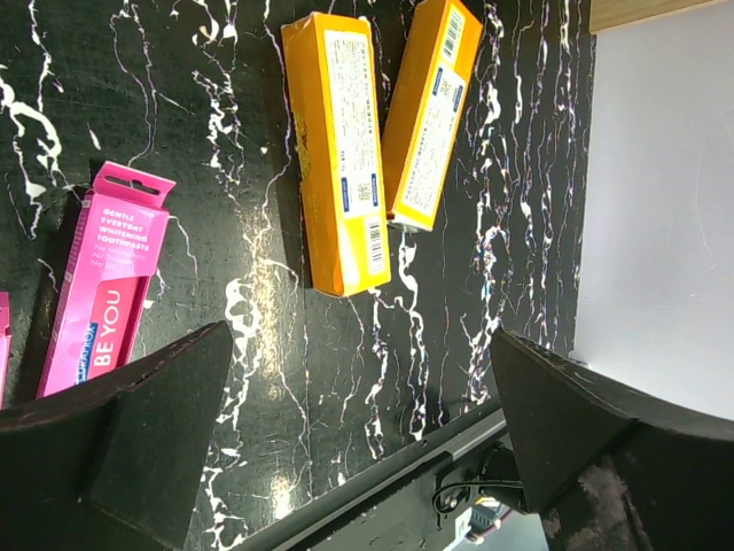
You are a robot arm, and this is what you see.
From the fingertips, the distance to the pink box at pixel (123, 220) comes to 15 cm.
